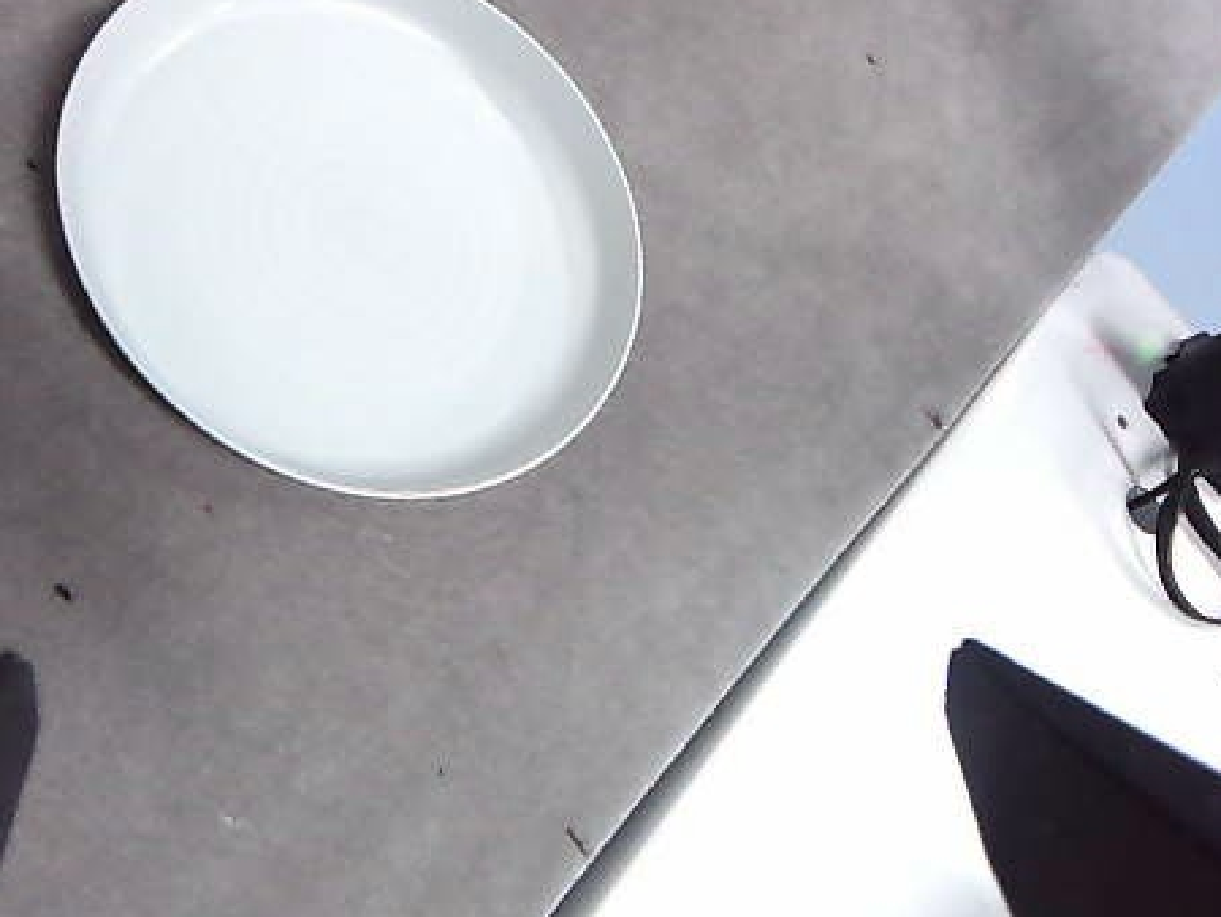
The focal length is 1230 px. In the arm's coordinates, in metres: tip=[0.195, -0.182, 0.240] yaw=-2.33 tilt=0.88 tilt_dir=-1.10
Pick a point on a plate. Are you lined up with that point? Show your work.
Plate: at (345, 218)
Going straight down, the gripper lands at: (172, 871)
Offset right in the image ≈ 0.030 m
Offset up in the image ≈ 0.191 m
Image right, in the arm's axes = (cos(yaw), sin(yaw)) = (cos(-2.33), sin(-2.33)) = (-0.688, -0.725)
Image up, in the arm's axes = (-sin(yaw), cos(yaw)) = (0.725, -0.688)
Move = offset right × image right + offset up × image up = 0.030 × (-0.688, -0.725) + 0.191 × (0.725, -0.688) = (0.118, -0.153) m
New position = tip + move = (0.195, -0.182) + (0.118, -0.153) = (0.313, -0.335) m
Length of the move = √(0.118² + (-0.153)²) = 0.193 m
Lined up (within 0.02 m)? 0.193 ≥ 0.02, so no
